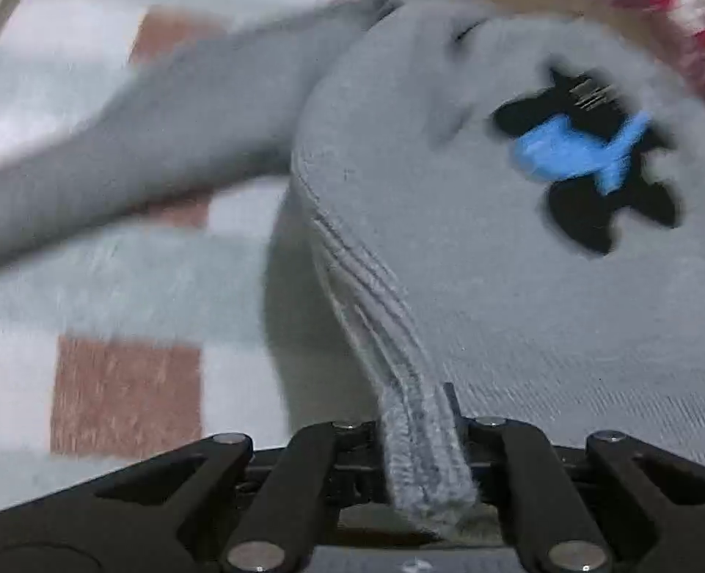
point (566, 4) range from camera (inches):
23
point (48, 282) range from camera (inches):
9
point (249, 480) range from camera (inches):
4
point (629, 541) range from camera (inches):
3
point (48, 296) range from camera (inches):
9
